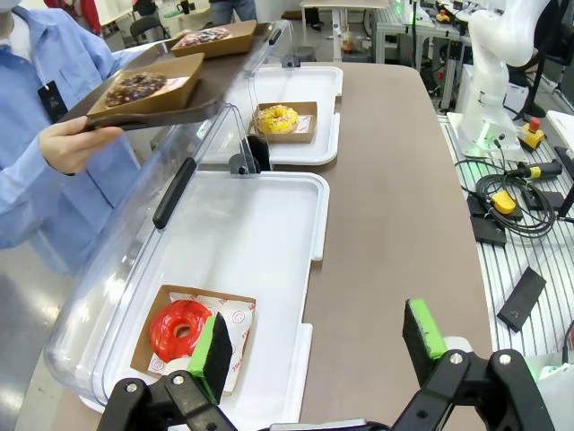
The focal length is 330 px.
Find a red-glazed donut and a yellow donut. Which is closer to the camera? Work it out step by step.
Red-glazed donut: pixel (184, 313), depth ≈ 39.5 cm
Yellow donut: pixel (278, 118), depth ≈ 70.7 cm
Comparison: 39.5 < 70.7
Answer: red-glazed donut
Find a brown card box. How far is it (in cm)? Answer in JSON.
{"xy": [239, 40], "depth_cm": 48.1}
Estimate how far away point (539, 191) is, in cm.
75.0
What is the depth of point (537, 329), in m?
0.524
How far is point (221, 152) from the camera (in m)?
0.649
